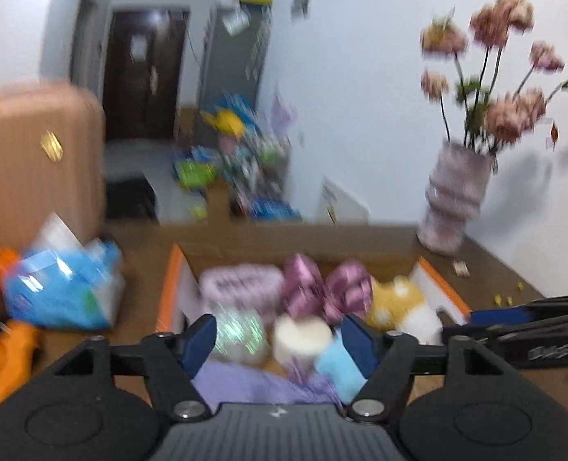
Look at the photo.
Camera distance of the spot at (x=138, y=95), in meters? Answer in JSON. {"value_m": 3.789}
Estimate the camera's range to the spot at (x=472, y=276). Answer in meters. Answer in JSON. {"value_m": 0.547}
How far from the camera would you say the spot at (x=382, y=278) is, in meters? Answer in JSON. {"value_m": 0.407}
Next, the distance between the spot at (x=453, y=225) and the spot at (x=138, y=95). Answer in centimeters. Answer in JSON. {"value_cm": 449.6}
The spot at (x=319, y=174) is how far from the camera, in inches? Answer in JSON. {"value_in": 65.5}
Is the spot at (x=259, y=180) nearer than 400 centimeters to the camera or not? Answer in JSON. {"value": true}
